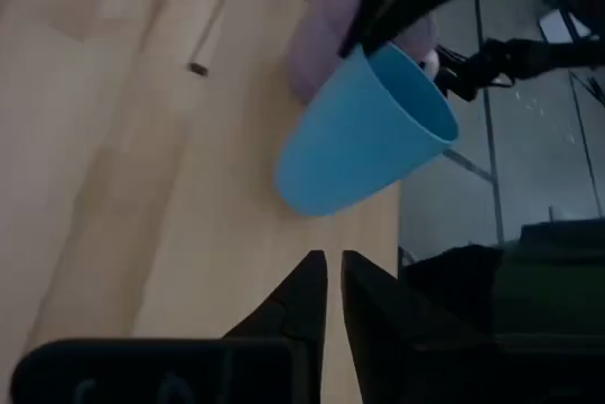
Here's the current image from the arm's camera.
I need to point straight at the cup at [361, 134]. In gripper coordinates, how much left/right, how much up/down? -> Right 0.9 in, up 0.9 in.
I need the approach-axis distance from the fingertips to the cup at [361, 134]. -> About 4.1 in.
